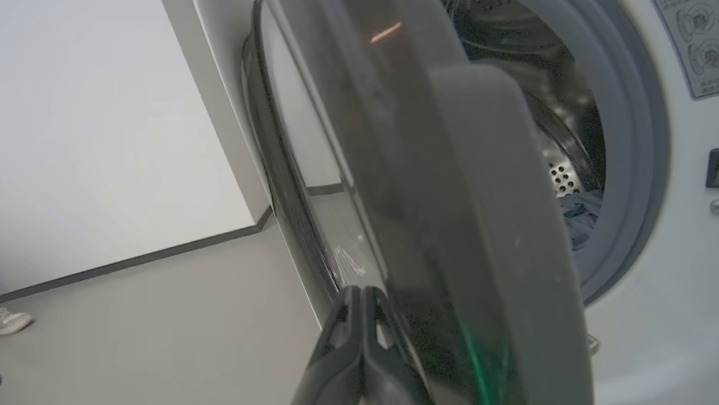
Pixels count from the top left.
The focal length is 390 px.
Taking depth into account, the spot at (669, 90) and the spot at (620, 235) are 0.3 feet apart.
Measured point to point, the spot at (121, 247) and the spot at (205, 206) are 1.4 feet apart.
From the lens, the spot at (65, 203) is about 4.9 feet away.
Relative to the camera, the spot at (620, 235) sits at a depth of 0.8 feet.
